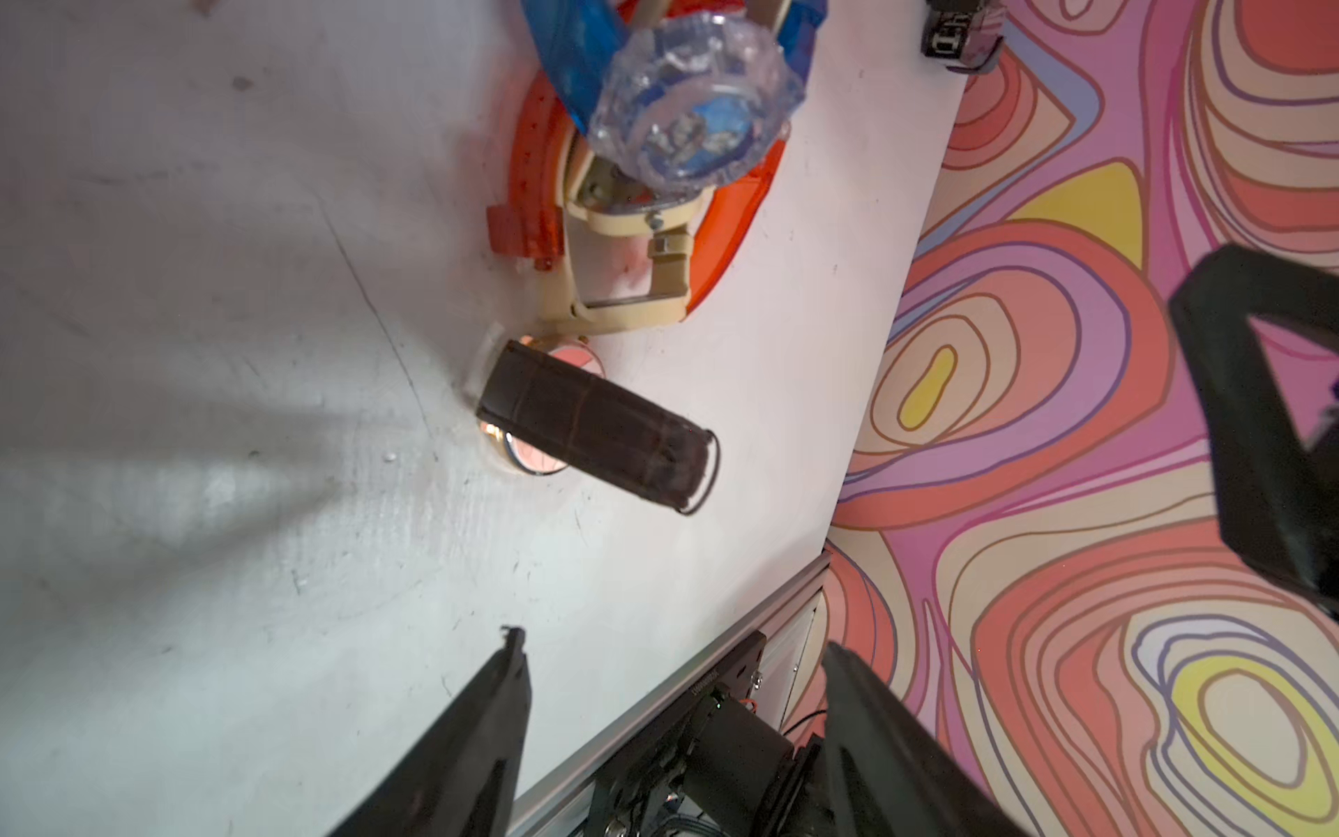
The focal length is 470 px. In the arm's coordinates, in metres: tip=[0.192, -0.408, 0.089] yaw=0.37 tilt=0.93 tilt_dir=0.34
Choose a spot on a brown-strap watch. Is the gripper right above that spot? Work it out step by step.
Brown-strap watch: pixel (593, 427)
Spot straight below the gripper: (464, 522)
Gap right in the image: about 0.010 m
Gap up in the image: about 0.041 m
Image right, in the arm's axes = (cos(yaw), sin(yaw)) = (cos(0.37), sin(0.37)) = (0.932, 0.362)
Image up, in the arm's axes = (-sin(yaw), cos(yaw)) = (-0.362, 0.932)
Move = gap right * image right + gap up * image up = 0.010 * (0.932, 0.362) + 0.041 * (-0.362, 0.932) = (-0.006, 0.042) m
New position = tip + move = (0.192, -0.408) + (-0.006, 0.042) = (0.186, -0.366) m
Length of the move = sqrt((-0.006)^2 + 0.042^2) = 0.042 m
Lined up (within 0.02 m)? 0.042 >= 0.02, so no
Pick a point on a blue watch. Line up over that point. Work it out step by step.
Blue watch: pixel (690, 123)
Spot straight below the gripper: (464, 522)
Gap right in the image: about 0.041 m
Gap up in the image: about 0.092 m
Image right, in the arm's axes = (cos(yaw), sin(yaw)) = (cos(0.37), sin(0.37)) = (0.932, 0.362)
Image up, in the arm's axes = (-sin(yaw), cos(yaw)) = (-0.362, 0.932)
Move = gap right * image right + gap up * image up = 0.041 * (0.932, 0.362) + 0.092 * (-0.362, 0.932) = (0.005, 0.101) m
New position = tip + move = (0.192, -0.408) + (0.005, 0.101) = (0.197, -0.307) m
Length of the move = sqrt(0.005^2 + 0.101^2) = 0.101 m
Lined up to begin with (within 0.02 m)? 0.101 >= 0.02, so no
